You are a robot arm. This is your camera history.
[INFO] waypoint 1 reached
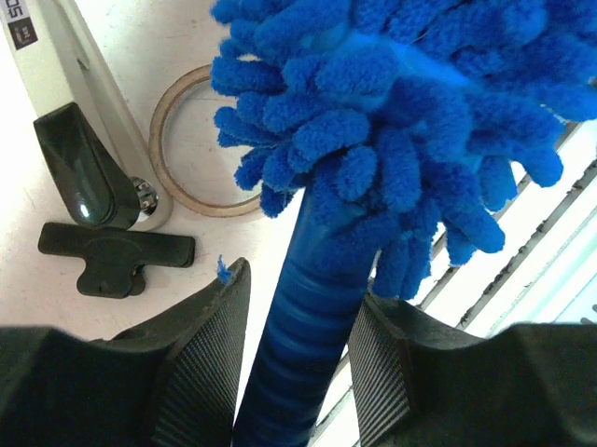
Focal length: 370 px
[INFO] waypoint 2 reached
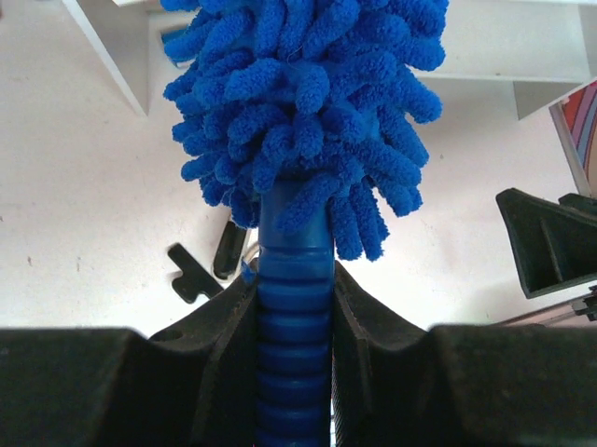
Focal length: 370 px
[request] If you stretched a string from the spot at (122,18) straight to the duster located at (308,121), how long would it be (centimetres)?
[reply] 40.3 centimeters
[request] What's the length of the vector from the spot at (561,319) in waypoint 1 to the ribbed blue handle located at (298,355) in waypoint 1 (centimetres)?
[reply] 22.2 centimeters
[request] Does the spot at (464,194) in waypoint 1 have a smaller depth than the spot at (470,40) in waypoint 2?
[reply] yes
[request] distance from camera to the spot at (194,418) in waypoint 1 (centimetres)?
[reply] 7.6 centimeters
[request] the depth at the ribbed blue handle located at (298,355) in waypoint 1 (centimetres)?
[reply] 10.1 centimeters
